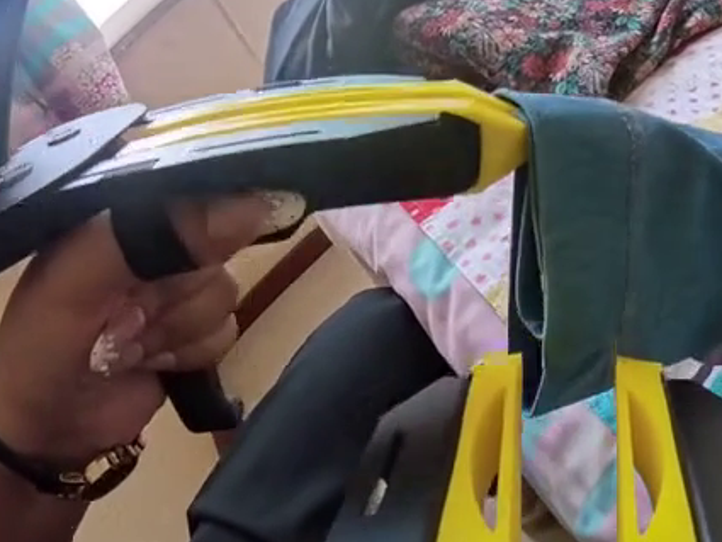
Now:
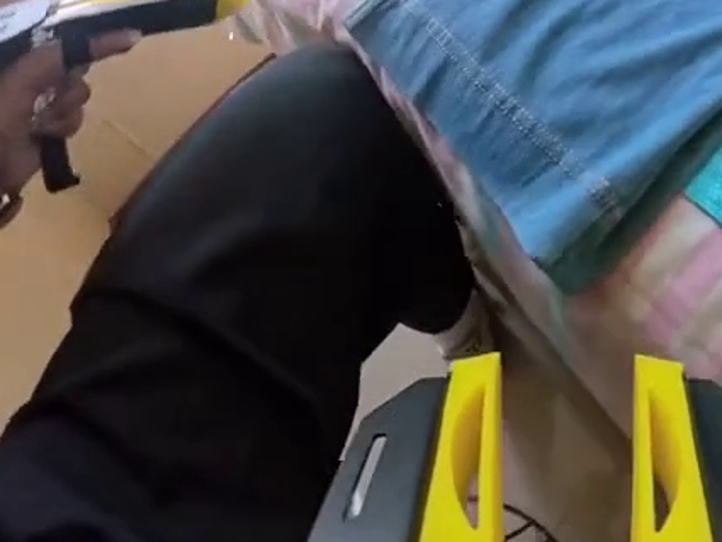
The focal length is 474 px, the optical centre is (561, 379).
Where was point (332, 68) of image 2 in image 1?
[389, 322]
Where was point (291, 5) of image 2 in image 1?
[351, 243]
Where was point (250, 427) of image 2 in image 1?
out of view
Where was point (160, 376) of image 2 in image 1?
out of view
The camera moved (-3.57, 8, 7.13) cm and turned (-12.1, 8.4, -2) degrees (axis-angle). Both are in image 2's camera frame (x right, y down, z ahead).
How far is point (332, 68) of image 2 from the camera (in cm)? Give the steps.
Same point in image 1: (389, 322)
Lens distortion: too large to triangulate
Estimated depth ~ 25.4 cm
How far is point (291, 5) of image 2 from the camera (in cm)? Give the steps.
Same point in image 1: (351, 243)
Lens distortion: too large to triangulate
Estimated depth ~ 28.9 cm
